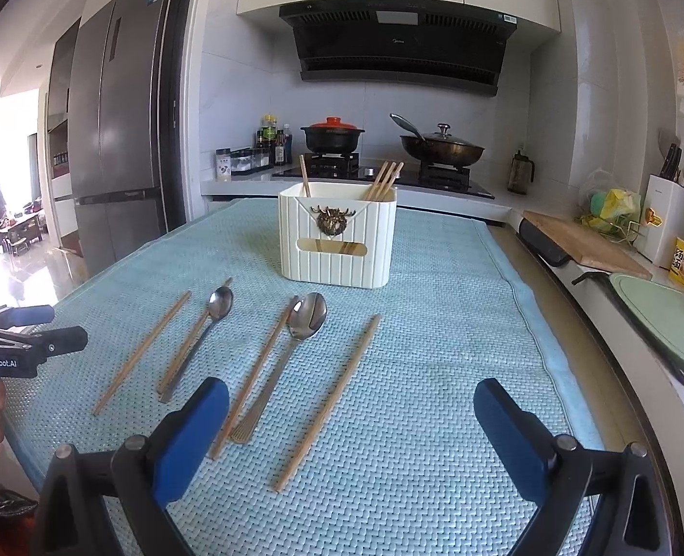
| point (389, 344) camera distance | 12 in |
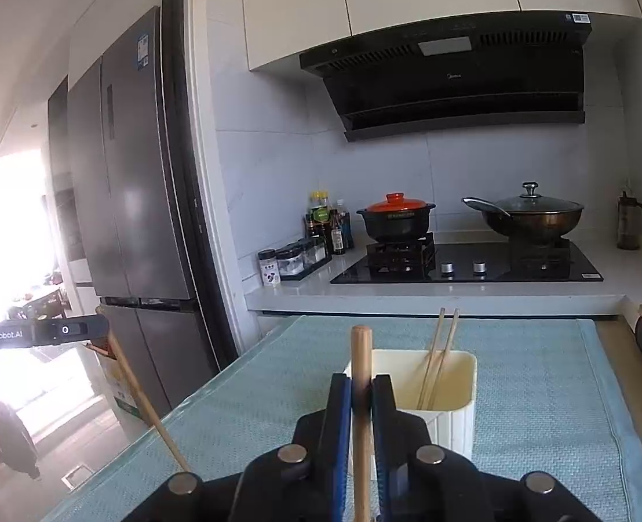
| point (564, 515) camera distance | 2 in |
